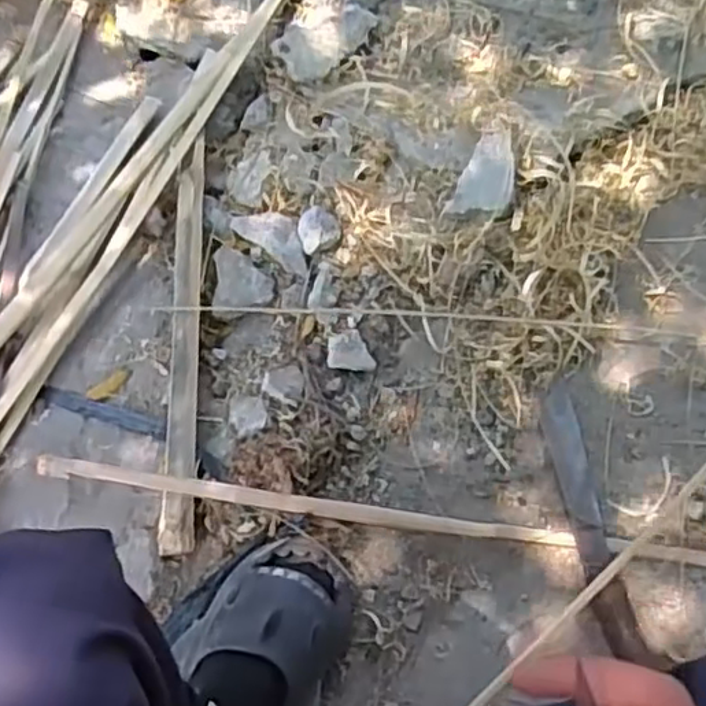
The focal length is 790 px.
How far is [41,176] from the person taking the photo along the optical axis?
114.3 cm

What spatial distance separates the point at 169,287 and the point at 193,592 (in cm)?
40.4

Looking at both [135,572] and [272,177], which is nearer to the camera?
[135,572]

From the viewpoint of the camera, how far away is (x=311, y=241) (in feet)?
3.31

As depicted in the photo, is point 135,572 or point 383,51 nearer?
point 135,572

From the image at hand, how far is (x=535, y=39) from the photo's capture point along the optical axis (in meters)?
1.11

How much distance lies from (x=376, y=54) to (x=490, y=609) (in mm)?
763

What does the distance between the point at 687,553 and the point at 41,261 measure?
2.854 feet

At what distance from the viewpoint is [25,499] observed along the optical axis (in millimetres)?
905

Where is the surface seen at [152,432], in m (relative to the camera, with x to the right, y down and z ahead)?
(-0.239, 0.095, 0.938)

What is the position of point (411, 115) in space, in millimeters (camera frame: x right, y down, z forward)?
(80, -321, 1065)

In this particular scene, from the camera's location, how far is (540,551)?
34.17 inches

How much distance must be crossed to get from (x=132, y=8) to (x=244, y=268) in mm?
567

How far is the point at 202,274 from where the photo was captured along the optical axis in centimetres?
100.2

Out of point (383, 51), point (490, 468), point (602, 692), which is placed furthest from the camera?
point (383, 51)

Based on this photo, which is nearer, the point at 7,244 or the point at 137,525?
the point at 137,525

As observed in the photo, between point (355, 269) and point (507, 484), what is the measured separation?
1.090 feet

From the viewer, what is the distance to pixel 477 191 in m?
0.99

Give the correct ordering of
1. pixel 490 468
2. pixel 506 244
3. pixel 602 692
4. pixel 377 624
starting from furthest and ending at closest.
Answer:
pixel 506 244 > pixel 490 468 > pixel 377 624 > pixel 602 692

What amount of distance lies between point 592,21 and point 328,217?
0.48 meters

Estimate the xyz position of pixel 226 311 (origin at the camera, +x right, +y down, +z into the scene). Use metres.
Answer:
(-0.159, -0.052, 0.992)

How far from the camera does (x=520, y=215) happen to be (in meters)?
1.01

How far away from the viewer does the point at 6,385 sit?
0.96m
